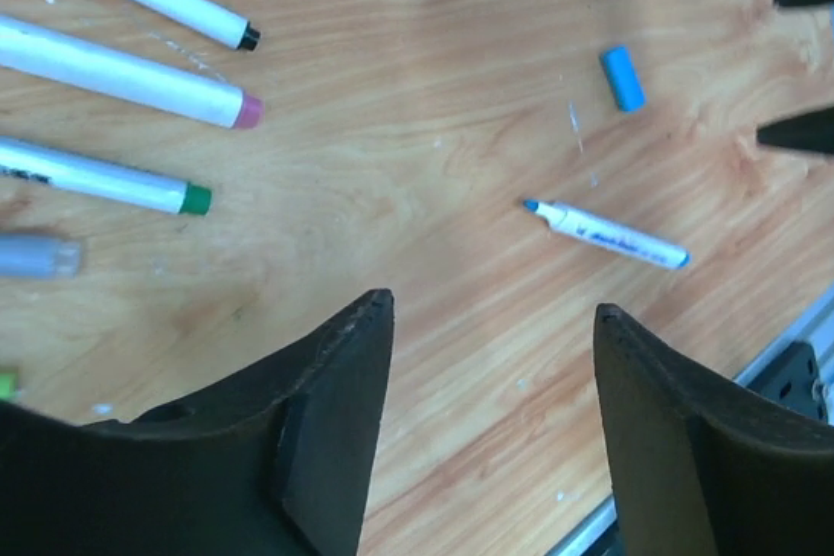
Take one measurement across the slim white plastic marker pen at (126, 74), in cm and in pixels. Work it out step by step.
True size ≈ 1.2 cm
Opposite edges: (120, 97), (133, 55)
Apparent size = √((133 − 120)² + (97 − 55)²) = 44 px
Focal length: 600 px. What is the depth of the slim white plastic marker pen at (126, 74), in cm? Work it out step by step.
Distance = focal length × true size / apparent size = 600 × 1.2 / 44 = 16.4 cm
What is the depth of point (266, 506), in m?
0.072
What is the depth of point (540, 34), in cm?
27.0
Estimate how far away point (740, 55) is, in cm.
36.9
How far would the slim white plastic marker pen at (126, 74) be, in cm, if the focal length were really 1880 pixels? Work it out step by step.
Distance = focal length × true size / apparent size = 1880 × 1.2 / 44 = 51.3 cm
